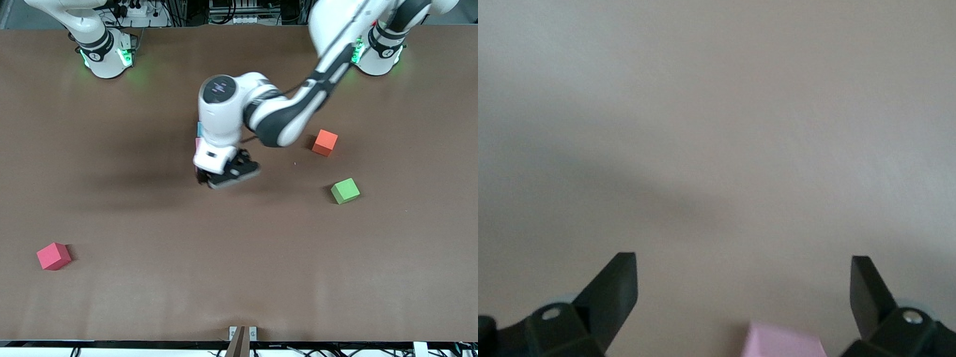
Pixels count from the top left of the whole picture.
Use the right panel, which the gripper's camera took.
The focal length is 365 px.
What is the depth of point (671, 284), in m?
0.327
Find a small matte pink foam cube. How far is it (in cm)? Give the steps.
Position in the image: (784, 342)
Opposite edges: (746, 339), (818, 339)
Size in the image = 818 − 746 = 72 px
Physical size ≈ 6.8 cm
Depth = focal length × physical size / size in the image = 365 × 6.8 / 72 = 34.5 cm
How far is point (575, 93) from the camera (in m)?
0.321
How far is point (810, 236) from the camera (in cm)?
33.9
